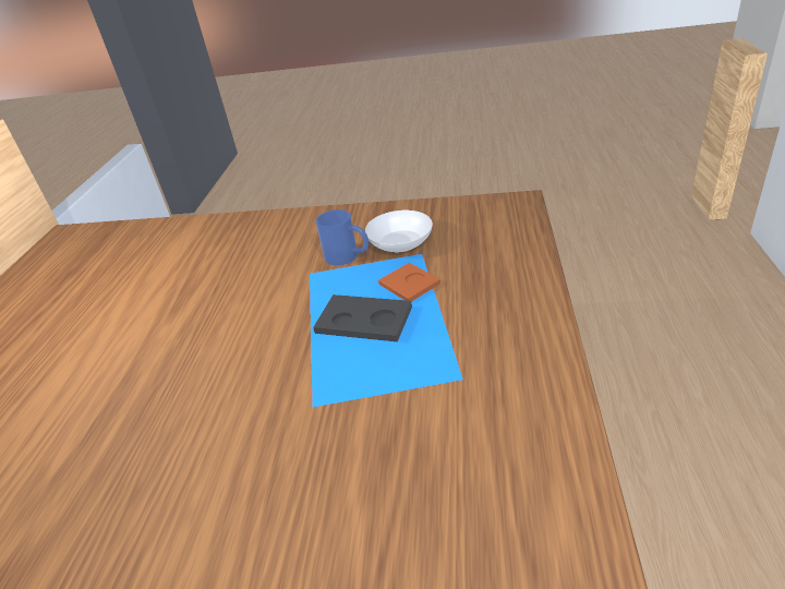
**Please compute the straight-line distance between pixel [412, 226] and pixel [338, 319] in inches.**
11.9

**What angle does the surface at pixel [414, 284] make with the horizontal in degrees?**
6

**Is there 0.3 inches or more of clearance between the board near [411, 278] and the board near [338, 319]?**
Yep

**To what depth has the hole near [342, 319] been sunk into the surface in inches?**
0.3

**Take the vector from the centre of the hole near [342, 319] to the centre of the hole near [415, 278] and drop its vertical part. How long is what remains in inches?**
6.3

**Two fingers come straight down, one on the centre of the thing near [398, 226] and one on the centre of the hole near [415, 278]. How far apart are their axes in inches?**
5.6

